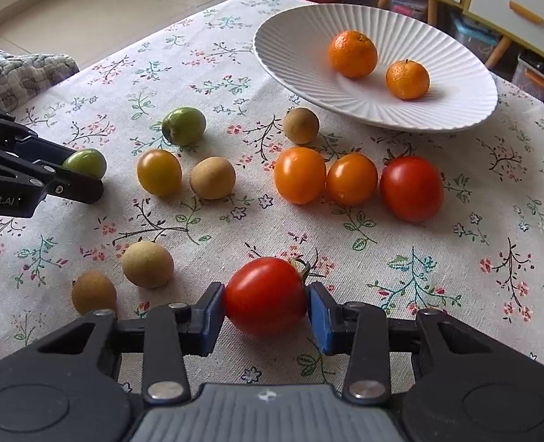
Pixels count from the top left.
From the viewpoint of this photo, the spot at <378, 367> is 6.5cm away.
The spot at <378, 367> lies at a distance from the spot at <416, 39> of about 33.0cm.
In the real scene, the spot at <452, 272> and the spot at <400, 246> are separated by 3.6cm, point to point.
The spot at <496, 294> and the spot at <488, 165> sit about 11.0cm from each other.
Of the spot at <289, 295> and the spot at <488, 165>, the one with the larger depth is the spot at <488, 165>.
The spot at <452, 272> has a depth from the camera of 18.0cm.
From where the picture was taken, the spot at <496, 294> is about 17.2cm away.
